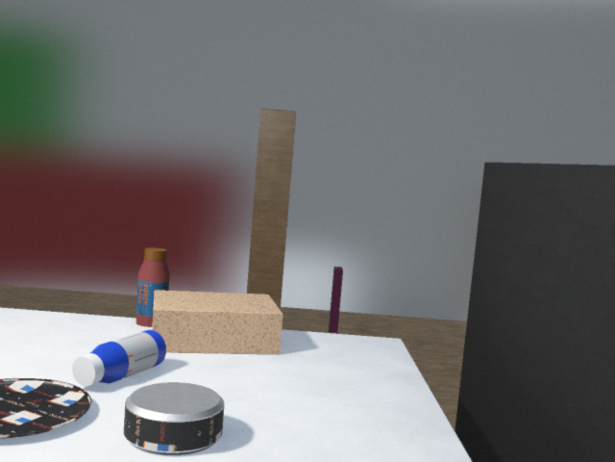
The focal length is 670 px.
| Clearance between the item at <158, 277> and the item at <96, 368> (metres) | 0.157 |
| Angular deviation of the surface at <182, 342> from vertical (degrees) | 0 |
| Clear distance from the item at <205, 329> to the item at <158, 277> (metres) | 0.005 |
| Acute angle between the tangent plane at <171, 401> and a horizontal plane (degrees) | 0 |
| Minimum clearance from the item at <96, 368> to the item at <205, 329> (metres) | 0.041 |
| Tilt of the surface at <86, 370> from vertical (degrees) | 0 |
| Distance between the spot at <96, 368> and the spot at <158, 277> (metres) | 0.271 |
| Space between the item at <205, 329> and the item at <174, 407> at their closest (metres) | 0.201 |
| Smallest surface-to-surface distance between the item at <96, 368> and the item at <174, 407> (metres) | 0.081 |
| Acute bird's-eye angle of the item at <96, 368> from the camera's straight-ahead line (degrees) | 25 |
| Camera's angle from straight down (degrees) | 84 |
